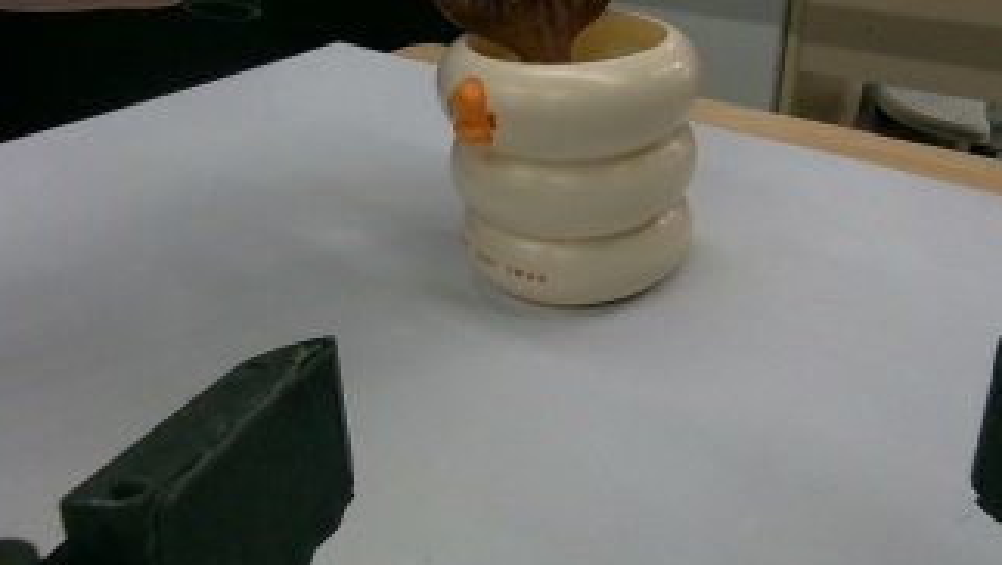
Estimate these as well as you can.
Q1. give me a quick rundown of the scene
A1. A glossy cream container with an orange bump on its side sits on a white surface, with something brown at its top. Dark shapes poke in at the lower left and right edge. The background has a dark area on the left and wooden furniture on the right.

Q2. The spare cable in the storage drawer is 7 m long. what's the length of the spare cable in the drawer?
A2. The spare cable is 7 m long.

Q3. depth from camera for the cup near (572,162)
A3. 24.4 centimeters

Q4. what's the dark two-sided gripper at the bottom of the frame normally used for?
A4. It's used to grasp and hold objects between its two fingers.

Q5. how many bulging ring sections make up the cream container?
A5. The cream container has three ring sections.

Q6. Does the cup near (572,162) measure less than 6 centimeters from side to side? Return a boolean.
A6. False

